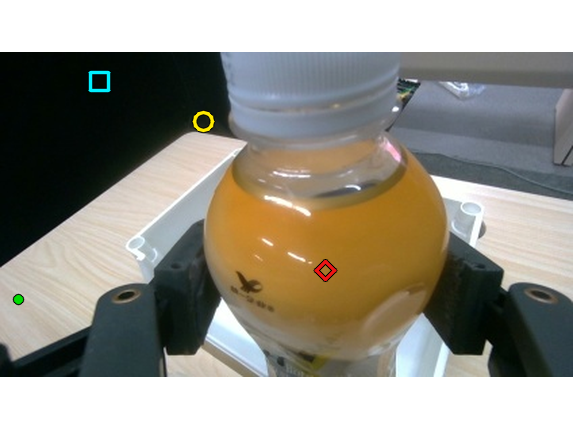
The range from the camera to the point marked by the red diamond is 0.055m.
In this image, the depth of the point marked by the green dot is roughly 0.377m.
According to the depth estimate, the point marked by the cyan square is 1.056m from the camera.
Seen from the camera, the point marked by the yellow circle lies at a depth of 1.486m.
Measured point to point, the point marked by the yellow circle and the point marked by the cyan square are 0.502m apart.
